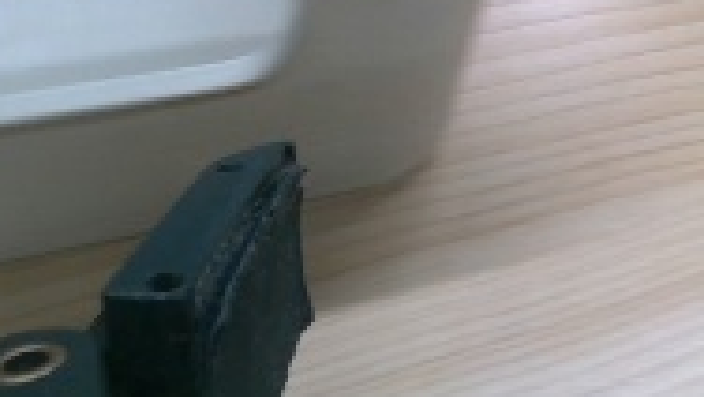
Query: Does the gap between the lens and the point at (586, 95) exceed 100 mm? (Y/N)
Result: Y
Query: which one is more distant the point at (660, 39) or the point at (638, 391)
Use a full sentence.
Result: Depth comparison of the point at (660, 39) and the point at (638, 391): the farther is the point at (660, 39).
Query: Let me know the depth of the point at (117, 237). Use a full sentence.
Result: Relative to the camera, the point at (117, 237) sits at a depth of 183 mm.
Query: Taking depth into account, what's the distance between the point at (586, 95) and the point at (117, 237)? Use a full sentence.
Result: The distance of the point at (586, 95) from the point at (117, 237) is about 126 mm.
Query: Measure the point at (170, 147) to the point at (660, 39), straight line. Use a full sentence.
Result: The point at (170, 147) and the point at (660, 39) are 153 mm apart.
